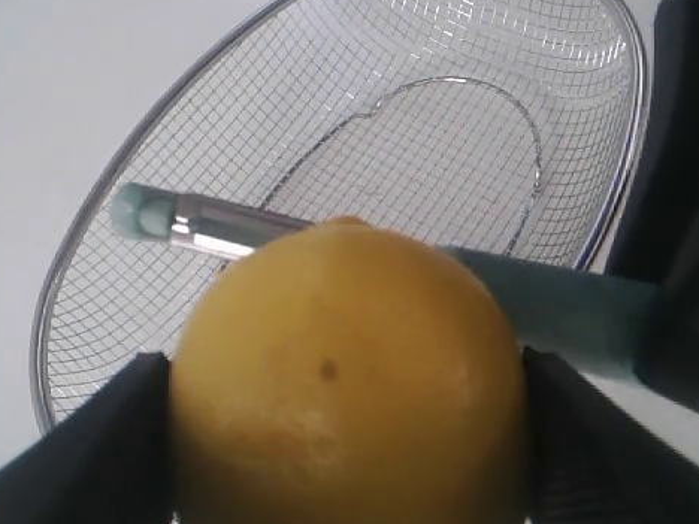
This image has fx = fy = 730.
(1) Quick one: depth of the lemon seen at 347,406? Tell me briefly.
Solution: It's roughly 9.2 cm from the lens.
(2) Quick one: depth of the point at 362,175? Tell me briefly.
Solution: It's roughly 37.8 cm from the lens.
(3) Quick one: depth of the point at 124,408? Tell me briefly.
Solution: It's roughly 9.7 cm from the lens.
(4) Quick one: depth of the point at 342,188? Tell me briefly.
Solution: It's roughly 37.7 cm from the lens.
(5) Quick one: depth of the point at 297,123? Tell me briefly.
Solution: It's roughly 39.5 cm from the lens.
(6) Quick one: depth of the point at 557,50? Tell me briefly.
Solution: It's roughly 33.3 cm from the lens.
